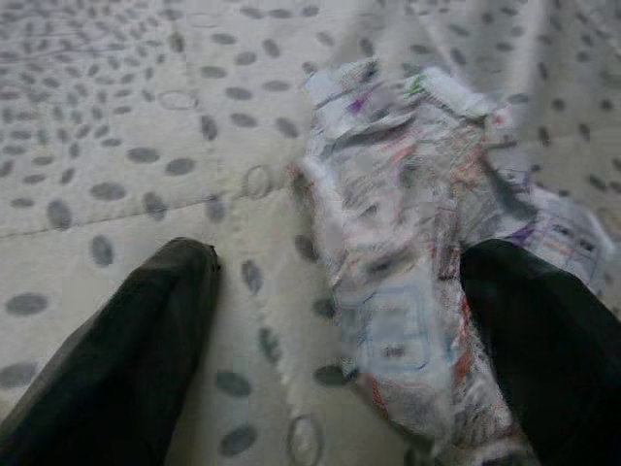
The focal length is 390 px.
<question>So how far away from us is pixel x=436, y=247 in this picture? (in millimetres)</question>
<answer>87</answer>
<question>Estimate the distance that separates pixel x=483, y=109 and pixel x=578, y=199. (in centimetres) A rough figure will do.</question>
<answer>5</answer>
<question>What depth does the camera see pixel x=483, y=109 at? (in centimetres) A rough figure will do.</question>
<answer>11</answer>
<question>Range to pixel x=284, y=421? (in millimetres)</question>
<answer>81</answer>
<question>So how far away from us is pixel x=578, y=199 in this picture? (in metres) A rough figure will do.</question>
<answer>0.13</answer>
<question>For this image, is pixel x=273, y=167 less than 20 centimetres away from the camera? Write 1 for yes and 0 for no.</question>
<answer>1</answer>
